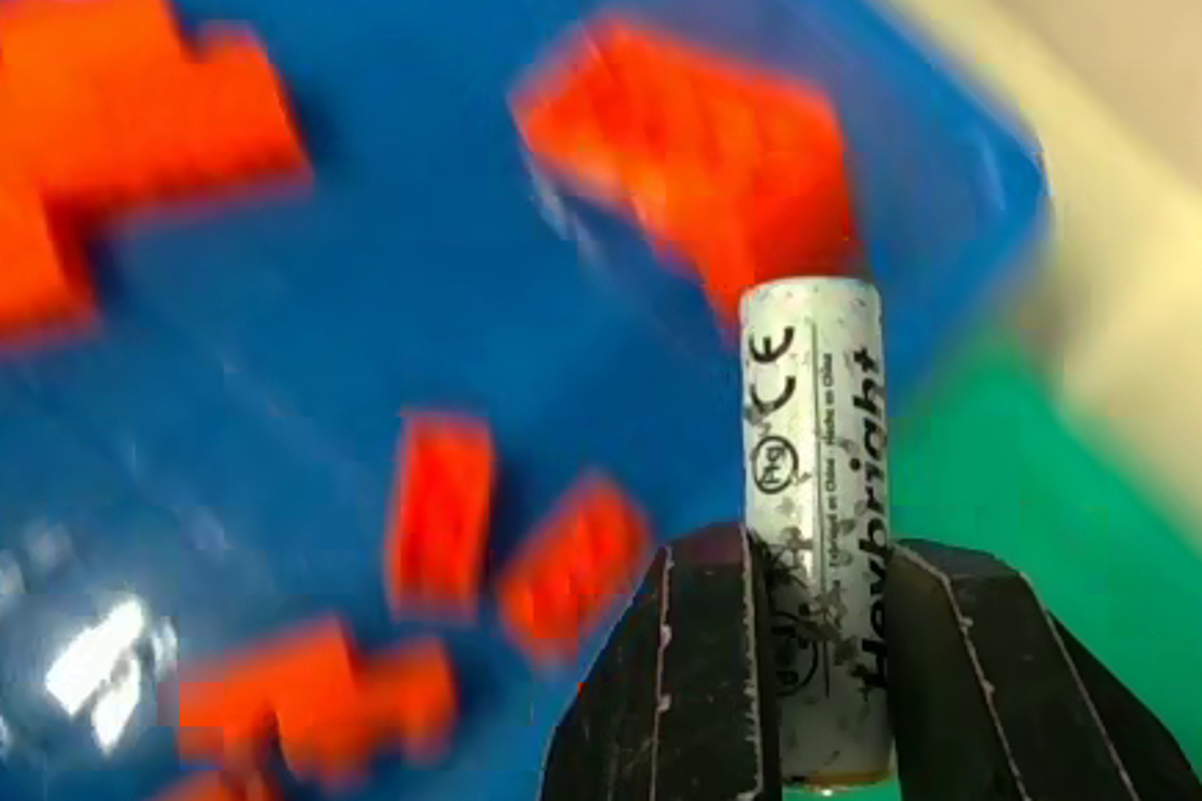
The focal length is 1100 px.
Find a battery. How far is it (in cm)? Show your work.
Location: (816, 509)
Edge pixels: (810, 277), (824, 785)
Size in pixels = √((824 - 810)² + (785 - 277)²) = 508 px
True size ≈ 4.9 cm
Distance = focal length · true size / size in pixels = 1100 · 4.9 / 508 = 10.6 cm
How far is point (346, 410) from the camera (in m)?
0.203
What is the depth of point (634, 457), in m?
0.208
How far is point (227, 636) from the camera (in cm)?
19.1
